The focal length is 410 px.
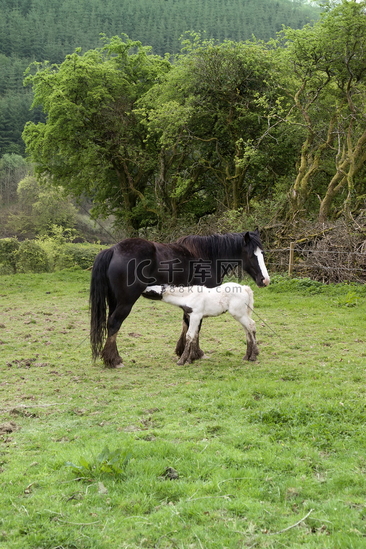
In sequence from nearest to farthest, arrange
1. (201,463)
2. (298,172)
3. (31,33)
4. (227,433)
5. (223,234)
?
(201,463)
(227,433)
(223,234)
(298,172)
(31,33)

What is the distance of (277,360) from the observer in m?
6.11

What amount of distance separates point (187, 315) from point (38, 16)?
67.9m

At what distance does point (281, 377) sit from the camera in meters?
5.19

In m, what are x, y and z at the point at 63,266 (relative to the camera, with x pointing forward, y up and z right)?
(20.70, 0.42, -5.98)

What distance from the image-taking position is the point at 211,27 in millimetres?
52812

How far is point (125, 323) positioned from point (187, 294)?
3.49 m

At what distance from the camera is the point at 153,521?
2406 millimetres

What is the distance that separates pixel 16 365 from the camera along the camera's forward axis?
6.10m

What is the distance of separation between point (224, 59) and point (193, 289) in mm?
12738

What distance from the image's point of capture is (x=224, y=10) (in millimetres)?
58969

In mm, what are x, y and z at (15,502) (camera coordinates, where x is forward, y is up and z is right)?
(2588, -1429, -1048)

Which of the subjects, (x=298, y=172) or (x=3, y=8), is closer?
(x=298, y=172)

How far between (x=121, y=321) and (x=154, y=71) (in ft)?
58.5

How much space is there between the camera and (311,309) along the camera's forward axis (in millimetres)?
9805

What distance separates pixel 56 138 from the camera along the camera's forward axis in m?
18.6

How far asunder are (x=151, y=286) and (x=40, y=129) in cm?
1630

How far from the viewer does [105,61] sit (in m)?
21.4

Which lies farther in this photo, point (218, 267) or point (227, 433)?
point (218, 267)

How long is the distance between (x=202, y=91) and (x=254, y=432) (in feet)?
51.7

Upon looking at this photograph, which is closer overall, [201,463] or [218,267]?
[201,463]

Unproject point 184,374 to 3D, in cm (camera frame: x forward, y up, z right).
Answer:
(571, -138, 2)

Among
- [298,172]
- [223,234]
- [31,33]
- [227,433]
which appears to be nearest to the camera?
[227,433]
